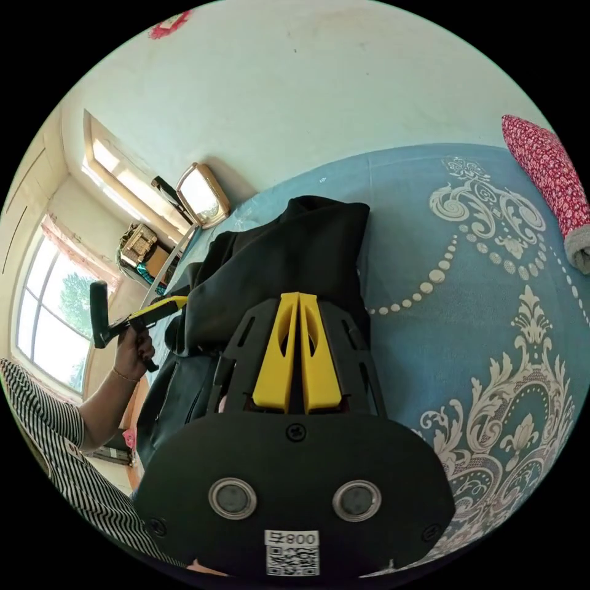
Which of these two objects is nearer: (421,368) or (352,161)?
(421,368)

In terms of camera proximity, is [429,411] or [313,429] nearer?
[313,429]

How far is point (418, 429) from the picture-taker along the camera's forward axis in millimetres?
125

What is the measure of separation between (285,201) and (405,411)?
2.127ft

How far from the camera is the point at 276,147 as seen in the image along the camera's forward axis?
1.764 feet

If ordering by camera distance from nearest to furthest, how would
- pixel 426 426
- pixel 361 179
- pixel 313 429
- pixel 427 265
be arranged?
pixel 313 429
pixel 426 426
pixel 427 265
pixel 361 179

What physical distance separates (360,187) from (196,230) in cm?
120.5

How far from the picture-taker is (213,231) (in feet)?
3.097

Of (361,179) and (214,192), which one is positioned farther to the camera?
(214,192)

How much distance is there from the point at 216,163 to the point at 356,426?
109.1 centimetres

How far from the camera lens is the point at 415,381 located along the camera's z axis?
0.508 ft

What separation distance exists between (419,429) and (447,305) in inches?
5.93

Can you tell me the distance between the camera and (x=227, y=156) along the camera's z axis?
2.071 feet

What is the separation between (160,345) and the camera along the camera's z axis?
61.0cm

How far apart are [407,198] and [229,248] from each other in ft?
1.494

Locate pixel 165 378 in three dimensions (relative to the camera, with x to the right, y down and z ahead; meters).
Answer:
(-0.395, 0.233, 0.395)

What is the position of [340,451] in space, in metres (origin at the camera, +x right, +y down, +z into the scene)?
(0.013, 0.045, 0.039)

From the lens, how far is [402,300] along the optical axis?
0.209 m

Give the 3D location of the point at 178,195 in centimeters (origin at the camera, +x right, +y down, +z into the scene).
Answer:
(-83.1, -73.2, 90.2)

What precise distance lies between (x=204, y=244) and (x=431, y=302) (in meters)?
1.066

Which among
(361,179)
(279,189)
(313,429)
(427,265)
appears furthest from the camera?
(279,189)

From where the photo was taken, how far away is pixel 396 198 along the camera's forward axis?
11.45 inches

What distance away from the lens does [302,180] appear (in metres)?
0.569
